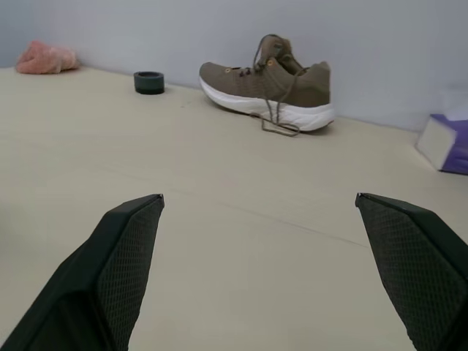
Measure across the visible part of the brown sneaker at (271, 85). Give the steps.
True size ~ 12.8 cm
Edge pixels: (255, 115), (291, 49)
Apparent size = sqrt((291 - 255)**2 + (115 - 49)**2) = 75 px
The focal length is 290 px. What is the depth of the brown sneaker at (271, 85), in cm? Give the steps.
Depth = focal length * true size / apparent size = 290 * 12.8 / 75 = 49.5 cm
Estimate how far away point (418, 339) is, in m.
0.069
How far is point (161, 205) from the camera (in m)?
0.104
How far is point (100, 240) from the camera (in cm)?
6.7
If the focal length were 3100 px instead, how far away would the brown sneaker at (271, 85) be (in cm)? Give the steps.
Depth = focal length * true size / apparent size = 3100 * 12.8 / 75 = 529.1 cm
